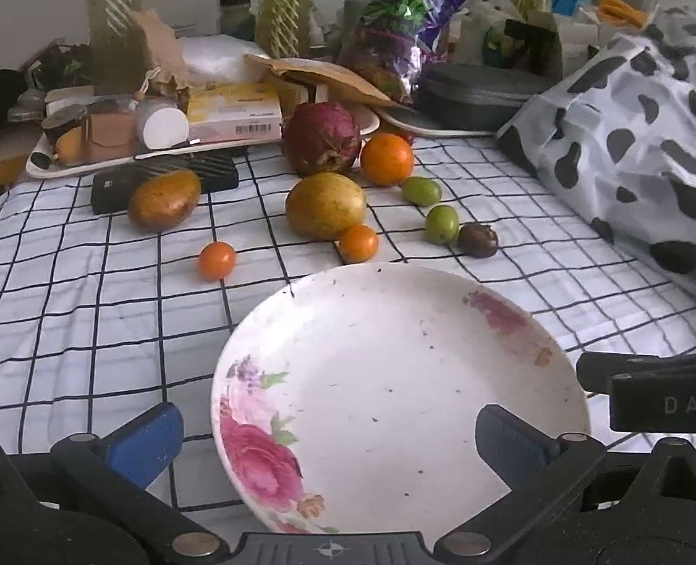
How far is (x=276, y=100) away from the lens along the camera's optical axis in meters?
0.521

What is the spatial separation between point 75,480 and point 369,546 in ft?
0.188

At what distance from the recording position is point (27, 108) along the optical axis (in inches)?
24.97

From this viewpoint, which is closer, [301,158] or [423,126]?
[301,158]

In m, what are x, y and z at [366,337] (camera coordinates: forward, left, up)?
(0.289, -0.012, -0.035)

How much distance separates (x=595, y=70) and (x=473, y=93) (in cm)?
17.9

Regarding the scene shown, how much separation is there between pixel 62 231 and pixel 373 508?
34.8 cm

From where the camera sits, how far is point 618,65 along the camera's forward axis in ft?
1.565

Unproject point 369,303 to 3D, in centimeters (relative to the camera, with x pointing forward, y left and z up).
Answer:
(30.0, -1.4, -1.4)

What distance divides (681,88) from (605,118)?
17.0 centimetres

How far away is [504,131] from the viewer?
1.747 feet

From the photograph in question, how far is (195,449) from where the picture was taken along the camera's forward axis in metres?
0.222

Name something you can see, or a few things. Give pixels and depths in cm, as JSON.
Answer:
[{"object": "brown mango", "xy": [164, 198], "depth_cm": 35.4}, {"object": "cluttered tray", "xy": [136, 138], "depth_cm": 44.5}, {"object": "dark passion fruit", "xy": [478, 239], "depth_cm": 37.1}, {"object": "dark red dragon fruit", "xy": [322, 138], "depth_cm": 41.3}, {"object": "white floral plate", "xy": [395, 378], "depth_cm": 26.7}, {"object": "yellow mango", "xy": [326, 204], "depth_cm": 34.6}]

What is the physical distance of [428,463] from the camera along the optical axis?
225 mm

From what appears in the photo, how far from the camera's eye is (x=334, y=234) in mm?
358

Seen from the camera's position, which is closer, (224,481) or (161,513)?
(161,513)

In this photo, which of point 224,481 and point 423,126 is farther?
point 423,126

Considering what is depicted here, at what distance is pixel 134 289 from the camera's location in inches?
12.27
